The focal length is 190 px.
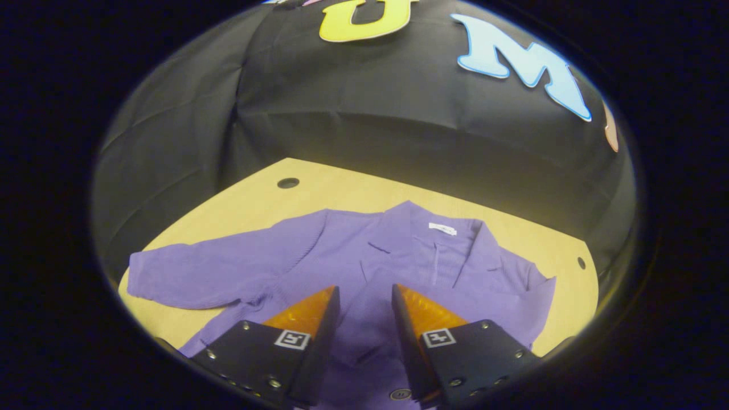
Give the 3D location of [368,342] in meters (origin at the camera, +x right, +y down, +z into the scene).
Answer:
(0.003, 0.141, 0.129)

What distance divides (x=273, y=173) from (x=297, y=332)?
0.478 m

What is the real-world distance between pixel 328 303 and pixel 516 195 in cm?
46.0

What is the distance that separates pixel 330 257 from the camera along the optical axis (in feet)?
0.762

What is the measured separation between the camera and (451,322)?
0.080 m

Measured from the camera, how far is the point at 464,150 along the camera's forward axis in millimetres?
335

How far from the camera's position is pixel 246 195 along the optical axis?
0.352m

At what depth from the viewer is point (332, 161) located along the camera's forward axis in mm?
493

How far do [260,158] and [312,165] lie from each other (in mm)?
304

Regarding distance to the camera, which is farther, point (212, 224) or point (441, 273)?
point (212, 224)

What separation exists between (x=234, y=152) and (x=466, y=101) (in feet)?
2.970

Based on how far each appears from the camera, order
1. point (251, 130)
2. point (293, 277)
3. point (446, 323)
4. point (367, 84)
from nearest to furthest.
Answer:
1. point (446, 323)
2. point (293, 277)
3. point (367, 84)
4. point (251, 130)

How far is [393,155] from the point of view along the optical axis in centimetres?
41.4

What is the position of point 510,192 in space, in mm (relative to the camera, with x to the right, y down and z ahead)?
(344, -48, 334)

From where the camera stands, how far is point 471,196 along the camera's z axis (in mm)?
390

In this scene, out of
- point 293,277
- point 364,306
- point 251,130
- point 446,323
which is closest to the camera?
point 446,323

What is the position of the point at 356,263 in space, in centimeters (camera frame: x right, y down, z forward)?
(-1.2, 7.8, 22.7)

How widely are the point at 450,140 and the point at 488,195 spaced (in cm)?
17.2

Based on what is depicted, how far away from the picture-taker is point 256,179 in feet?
1.372

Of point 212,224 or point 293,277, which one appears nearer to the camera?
point 293,277

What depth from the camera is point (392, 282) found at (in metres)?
0.196

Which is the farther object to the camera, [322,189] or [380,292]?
[322,189]

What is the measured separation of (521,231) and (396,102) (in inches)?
16.91
